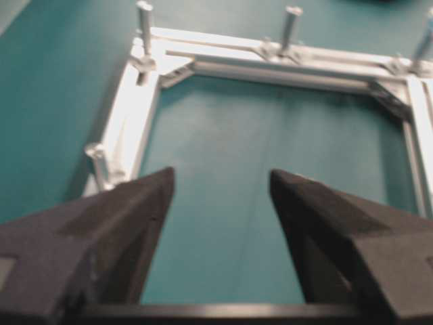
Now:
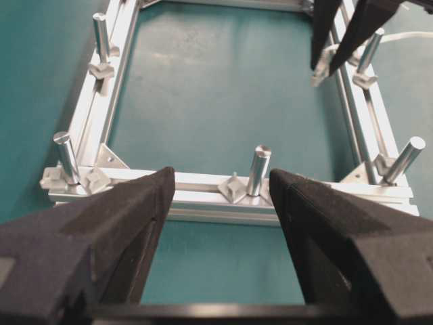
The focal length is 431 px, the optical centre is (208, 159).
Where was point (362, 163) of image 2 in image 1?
out of view
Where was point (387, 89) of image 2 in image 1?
out of view
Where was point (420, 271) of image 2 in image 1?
on the gripper
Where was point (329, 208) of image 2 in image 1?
on the gripper
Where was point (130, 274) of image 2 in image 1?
on the gripper
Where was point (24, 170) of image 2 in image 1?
out of view
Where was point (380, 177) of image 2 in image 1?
out of view
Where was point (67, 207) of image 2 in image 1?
on the gripper
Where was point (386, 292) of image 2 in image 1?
on the gripper
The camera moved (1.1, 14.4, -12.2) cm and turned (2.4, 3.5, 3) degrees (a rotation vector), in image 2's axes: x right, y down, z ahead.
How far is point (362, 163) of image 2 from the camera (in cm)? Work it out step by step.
Match in image 1: out of view, so can't triangulate
Depth by eye ≈ 38.9 cm
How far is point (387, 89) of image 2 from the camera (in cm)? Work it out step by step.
Match in image 1: out of view, so can't triangulate
Depth by eye ≈ 48.8 cm
